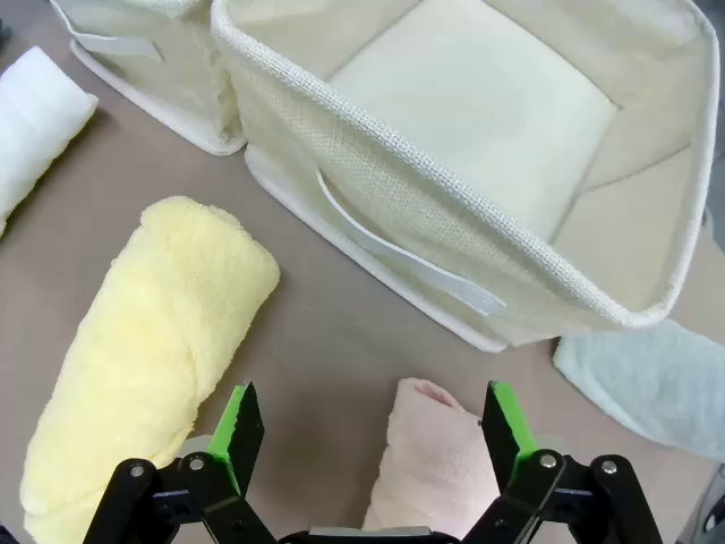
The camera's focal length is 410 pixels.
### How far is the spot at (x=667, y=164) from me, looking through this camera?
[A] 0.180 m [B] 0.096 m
A

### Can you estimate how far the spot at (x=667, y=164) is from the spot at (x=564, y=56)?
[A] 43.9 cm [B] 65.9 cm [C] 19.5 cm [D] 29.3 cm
C

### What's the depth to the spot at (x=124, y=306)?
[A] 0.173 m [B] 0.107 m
A

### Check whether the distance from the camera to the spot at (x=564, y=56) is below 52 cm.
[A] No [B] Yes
B

